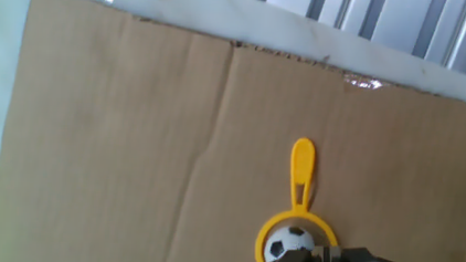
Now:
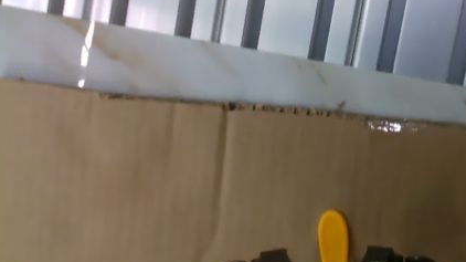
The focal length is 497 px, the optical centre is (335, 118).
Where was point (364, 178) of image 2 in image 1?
[334, 118]
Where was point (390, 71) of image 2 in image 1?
[369, 38]
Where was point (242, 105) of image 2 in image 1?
[247, 44]
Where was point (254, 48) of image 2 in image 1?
[263, 0]
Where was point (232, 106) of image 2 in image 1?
[239, 44]
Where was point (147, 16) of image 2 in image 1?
out of view
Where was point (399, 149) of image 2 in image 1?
[366, 101]
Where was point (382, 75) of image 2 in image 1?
[362, 40]
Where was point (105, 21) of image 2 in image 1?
out of view
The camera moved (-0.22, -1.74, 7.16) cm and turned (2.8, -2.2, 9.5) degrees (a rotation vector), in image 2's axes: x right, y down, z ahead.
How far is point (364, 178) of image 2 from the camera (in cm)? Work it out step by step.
Match in image 1: (334, 118)
Lens distortion: small
With the camera's turn undone = (334, 118) rotated by (-2.8, 2.2, -9.5) degrees = (355, 141)
Parallax in y = 141 - 178 = -37 px
Pixels from centre = 141 - 118 = 23 px
Depth = (focal length * move down - pixels from centre * move ahead) / parallax = (497 * (-1.74) - 23 * 7.16) / (-37) = (-864.78 - 164.68) / (-37) = -1029.46 / (-37) = 27.8 cm
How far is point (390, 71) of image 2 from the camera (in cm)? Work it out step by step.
Match in image 1: (369, 38)
Lens distortion: small
With the camera's turn undone = (369, 38) rotated by (-2.8, 2.2, -9.5) degrees = (376, 56)
Parallax in y = 56 - 71 = -15 px
Pixels from centre = 56 - 118 = -62 px
Depth = (focal length * move down - pixels from centre * move ahead) / parallax = (497 * (-1.74) - (-62) * 7.16) / (-15) = (-864.78 - (-443.92)) / (-15) = -420.86 / (-15) = 28.1 cm
